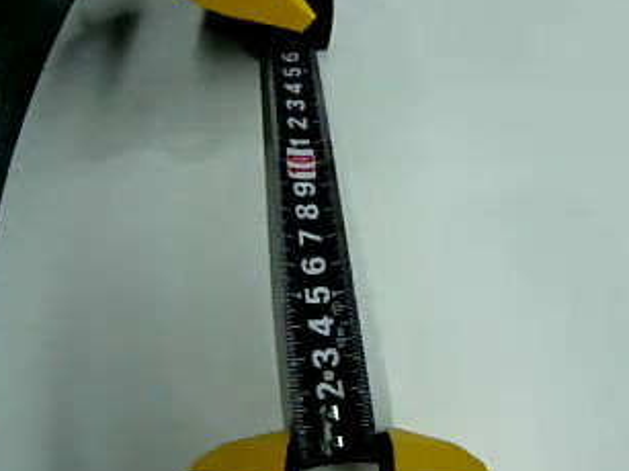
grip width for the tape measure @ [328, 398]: 2.4 cm
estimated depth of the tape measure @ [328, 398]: 10.9 cm
